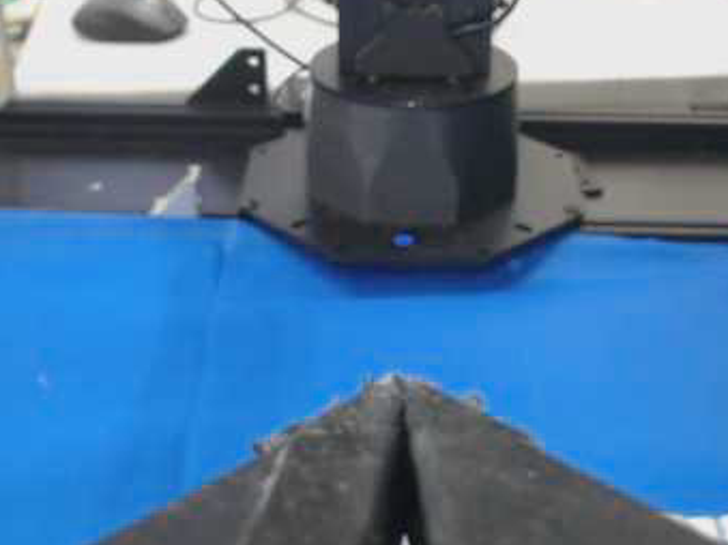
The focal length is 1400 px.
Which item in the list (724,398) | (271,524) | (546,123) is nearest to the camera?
(271,524)

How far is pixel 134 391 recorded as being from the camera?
0.698m

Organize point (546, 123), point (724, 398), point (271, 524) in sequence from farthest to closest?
point (546, 123) → point (724, 398) → point (271, 524)

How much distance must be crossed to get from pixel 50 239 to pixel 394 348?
0.230m

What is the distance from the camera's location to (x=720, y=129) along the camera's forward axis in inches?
39.65

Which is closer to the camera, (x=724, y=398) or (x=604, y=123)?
(x=724, y=398)

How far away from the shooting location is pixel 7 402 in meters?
0.683

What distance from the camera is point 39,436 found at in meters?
0.661

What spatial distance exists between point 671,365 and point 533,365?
2.96 inches

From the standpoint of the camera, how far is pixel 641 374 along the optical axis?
736 millimetres

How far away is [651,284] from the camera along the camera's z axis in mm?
825

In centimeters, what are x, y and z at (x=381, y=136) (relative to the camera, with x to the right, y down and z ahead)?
(1.0, -7.8, 81.1)

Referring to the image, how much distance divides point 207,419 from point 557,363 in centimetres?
19.1

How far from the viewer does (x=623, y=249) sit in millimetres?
864

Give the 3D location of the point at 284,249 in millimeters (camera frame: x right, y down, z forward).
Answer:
(-48, -13, 841)

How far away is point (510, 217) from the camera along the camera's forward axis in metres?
0.857

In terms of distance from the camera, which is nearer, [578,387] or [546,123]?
[578,387]

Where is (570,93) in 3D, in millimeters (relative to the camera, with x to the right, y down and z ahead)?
(173, -150, 1177)

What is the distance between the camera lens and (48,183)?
0.921m

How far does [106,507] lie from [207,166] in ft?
2.817

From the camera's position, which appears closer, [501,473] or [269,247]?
[501,473]

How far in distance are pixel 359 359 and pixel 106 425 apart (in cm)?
14.1

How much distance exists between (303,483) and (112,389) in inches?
23.50
